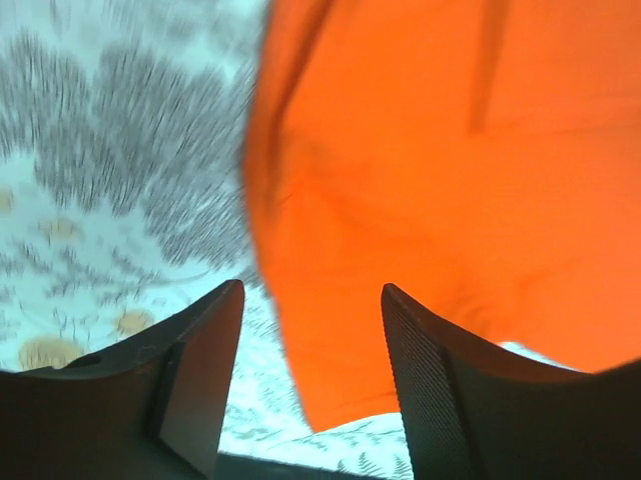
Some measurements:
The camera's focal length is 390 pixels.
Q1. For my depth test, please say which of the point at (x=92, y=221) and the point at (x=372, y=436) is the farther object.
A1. The point at (x=372, y=436)

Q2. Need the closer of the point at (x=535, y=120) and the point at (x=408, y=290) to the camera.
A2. The point at (x=535, y=120)

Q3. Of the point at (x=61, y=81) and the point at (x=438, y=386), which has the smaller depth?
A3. The point at (x=438, y=386)

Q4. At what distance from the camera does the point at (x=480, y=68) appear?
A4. Approximately 7.5 inches

